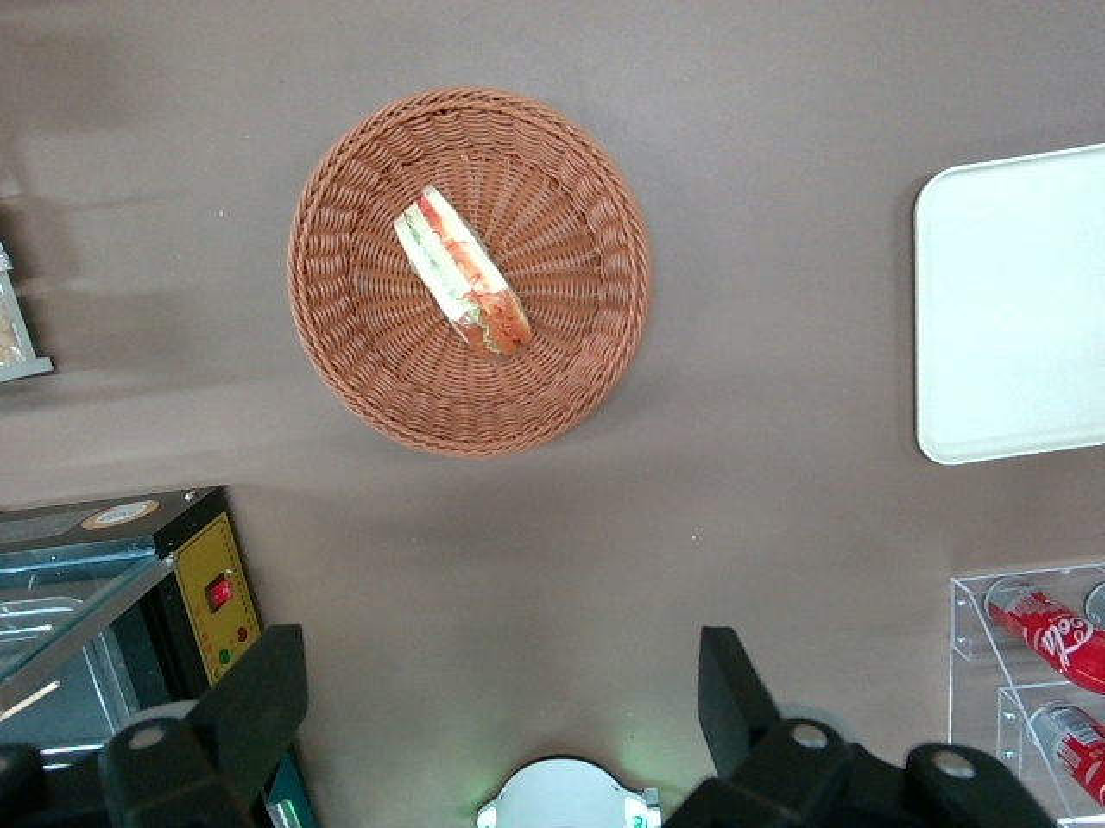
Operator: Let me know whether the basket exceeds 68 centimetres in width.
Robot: No.
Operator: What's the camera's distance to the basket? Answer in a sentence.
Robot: Seen from the camera, the basket lies at a depth of 56.6 centimetres.
